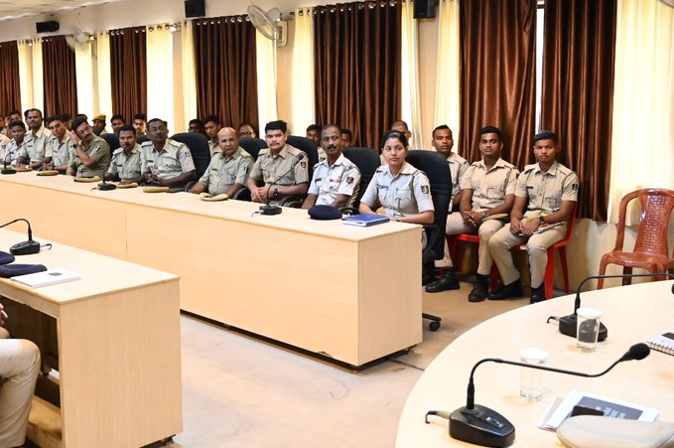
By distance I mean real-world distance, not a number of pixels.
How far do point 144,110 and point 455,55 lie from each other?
4621mm

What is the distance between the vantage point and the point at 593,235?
5.82 metres

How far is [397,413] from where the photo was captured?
3.56m

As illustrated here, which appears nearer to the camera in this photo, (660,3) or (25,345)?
(25,345)

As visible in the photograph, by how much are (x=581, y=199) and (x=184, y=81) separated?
5054 mm

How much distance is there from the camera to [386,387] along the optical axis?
152 inches

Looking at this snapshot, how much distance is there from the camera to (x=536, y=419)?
6.09 feet

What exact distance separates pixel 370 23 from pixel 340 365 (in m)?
3.81

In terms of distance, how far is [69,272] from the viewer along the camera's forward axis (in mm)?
3014

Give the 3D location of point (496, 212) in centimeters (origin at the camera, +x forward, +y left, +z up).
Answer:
(584, -120, 10)

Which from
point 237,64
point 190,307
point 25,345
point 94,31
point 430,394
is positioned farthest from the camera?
point 94,31

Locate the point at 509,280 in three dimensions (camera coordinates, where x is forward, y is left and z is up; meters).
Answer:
(5.66, -1.24, -0.40)

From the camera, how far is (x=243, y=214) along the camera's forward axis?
4.45m

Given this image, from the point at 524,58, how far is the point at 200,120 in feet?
13.0

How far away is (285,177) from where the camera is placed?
6332mm

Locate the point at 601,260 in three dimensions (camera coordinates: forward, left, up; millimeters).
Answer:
(5691, -1897, -250)

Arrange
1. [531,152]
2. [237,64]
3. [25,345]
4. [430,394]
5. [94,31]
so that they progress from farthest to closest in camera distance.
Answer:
1. [94,31]
2. [237,64]
3. [531,152]
4. [25,345]
5. [430,394]

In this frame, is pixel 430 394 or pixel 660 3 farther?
pixel 660 3

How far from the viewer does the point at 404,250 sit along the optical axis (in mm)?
4117

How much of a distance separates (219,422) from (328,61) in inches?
181

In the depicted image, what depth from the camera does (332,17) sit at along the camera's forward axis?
23.4 feet

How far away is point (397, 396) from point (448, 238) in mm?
2550

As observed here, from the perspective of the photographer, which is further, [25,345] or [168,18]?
[168,18]
